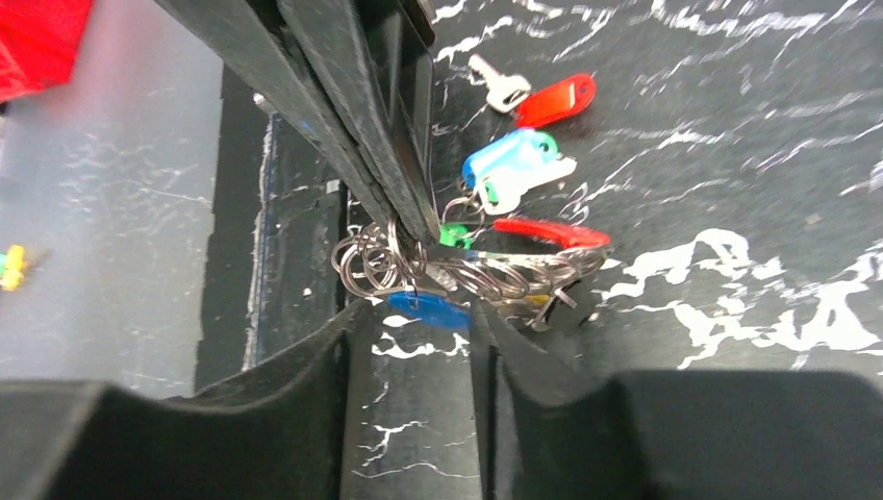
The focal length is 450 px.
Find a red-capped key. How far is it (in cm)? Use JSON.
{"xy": [562, 99], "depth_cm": 24.2}
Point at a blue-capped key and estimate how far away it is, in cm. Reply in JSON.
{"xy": [433, 307], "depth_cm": 15.8}
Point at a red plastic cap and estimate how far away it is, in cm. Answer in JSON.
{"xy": [41, 23], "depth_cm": 47.7}
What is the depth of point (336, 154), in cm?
13.2
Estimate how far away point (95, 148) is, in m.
0.451
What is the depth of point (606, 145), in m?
0.240
